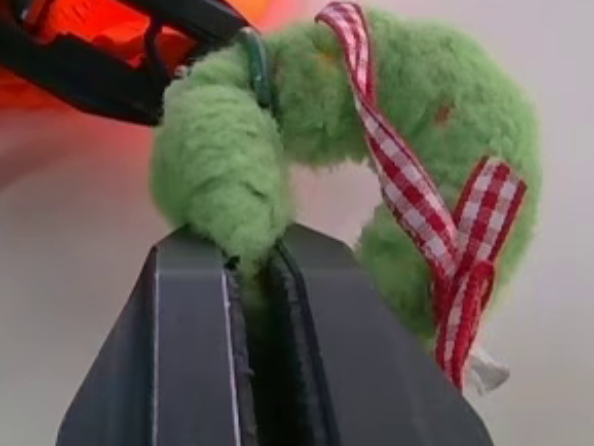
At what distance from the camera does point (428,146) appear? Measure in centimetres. roughly 11.9 centimetres
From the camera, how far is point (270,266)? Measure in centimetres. roughly 8.7 centimetres
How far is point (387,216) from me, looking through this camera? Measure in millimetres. roughly 114 millimetres
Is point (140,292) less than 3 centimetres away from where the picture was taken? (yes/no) no
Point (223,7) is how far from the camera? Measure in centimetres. roughly 19.0 centimetres
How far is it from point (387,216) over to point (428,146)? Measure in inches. roughly 0.5 inches
